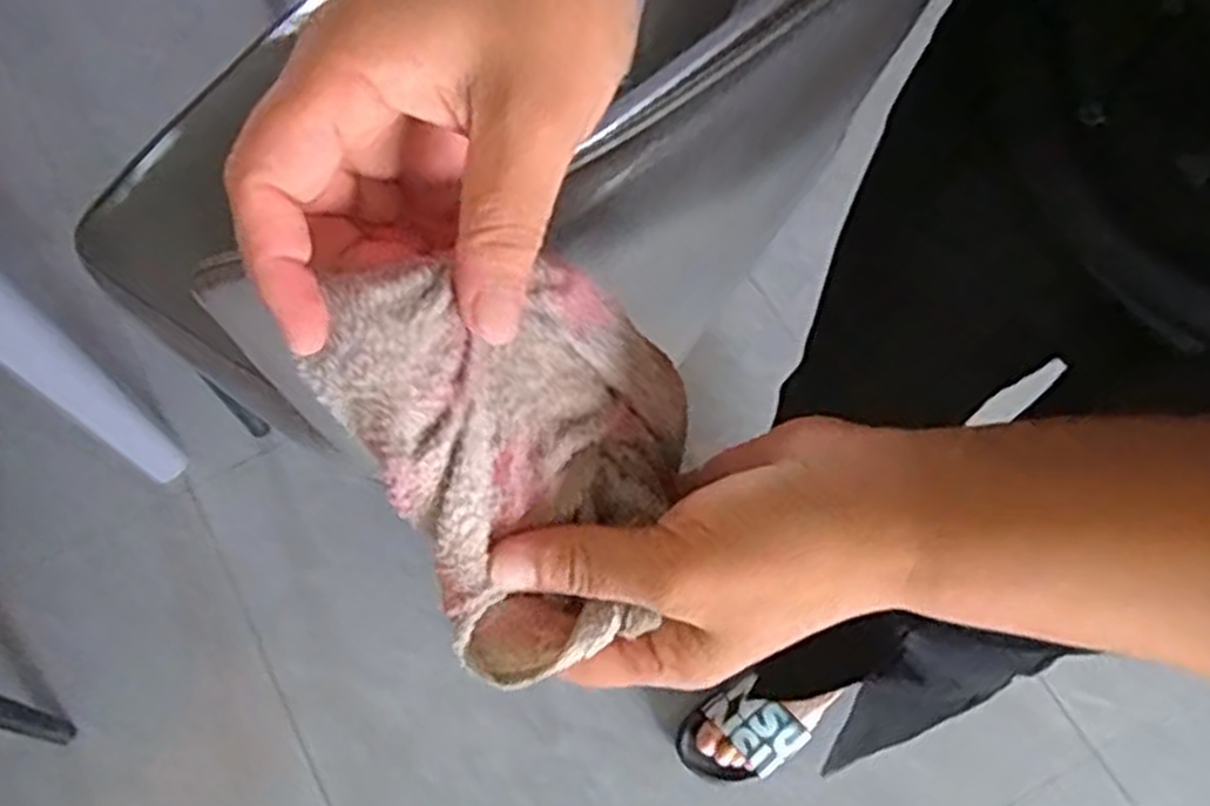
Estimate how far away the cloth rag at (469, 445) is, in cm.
27.1
